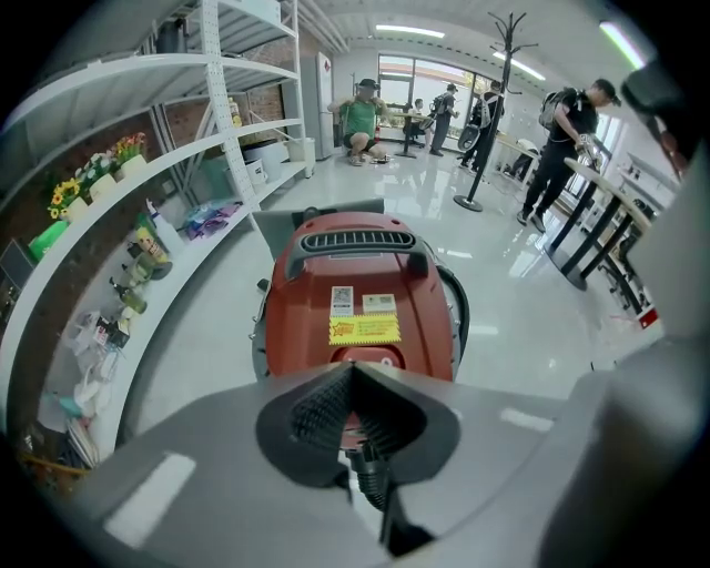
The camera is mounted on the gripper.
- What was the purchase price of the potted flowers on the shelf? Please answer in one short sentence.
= The photo does not show the price of the flowers, so I cannot tell.
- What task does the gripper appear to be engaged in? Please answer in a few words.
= Handling a red appliance
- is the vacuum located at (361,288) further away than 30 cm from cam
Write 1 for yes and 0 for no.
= 0
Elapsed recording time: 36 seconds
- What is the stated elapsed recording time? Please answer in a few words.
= 36 seconds
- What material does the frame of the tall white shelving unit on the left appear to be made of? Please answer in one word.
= Metal
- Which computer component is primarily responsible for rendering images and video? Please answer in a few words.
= The graphics processing unit (GPU)
